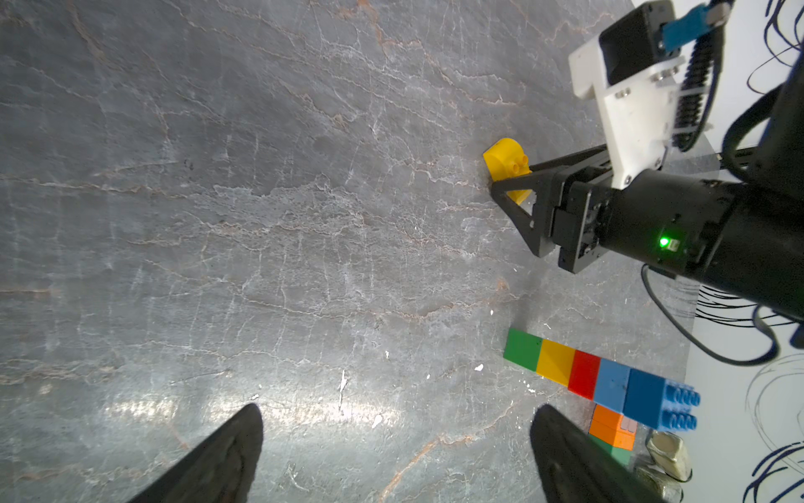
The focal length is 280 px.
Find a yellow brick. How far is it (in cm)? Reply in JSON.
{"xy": [557, 357], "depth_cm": 25.6}
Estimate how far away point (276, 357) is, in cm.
18.8
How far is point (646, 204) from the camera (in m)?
0.18
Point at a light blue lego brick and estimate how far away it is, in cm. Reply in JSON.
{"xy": [612, 374], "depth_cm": 20.7}
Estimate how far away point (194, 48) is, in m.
0.16
